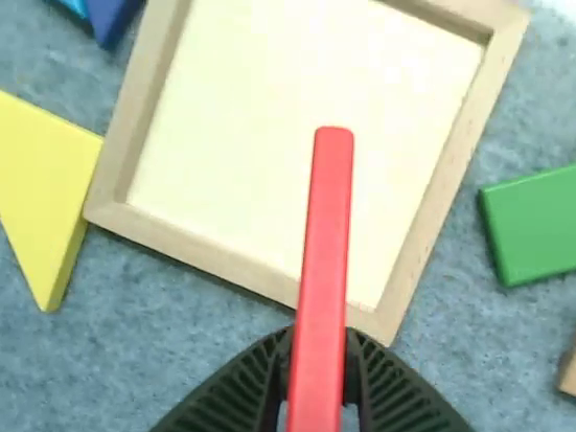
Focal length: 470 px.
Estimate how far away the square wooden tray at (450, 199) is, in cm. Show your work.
Real span ~ 12.4 cm
Edges: (134, 47), (463, 179)
Span in pixels = sqrt((463 - 134)**2 + (179 - 47)**2) = 354 px
Distance from the camera = focal length * real span / span in pixels = 470 * 12.4 / 354 = 16.5 cm
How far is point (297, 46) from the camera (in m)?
0.170
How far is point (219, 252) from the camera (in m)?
0.174
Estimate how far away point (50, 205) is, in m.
0.176
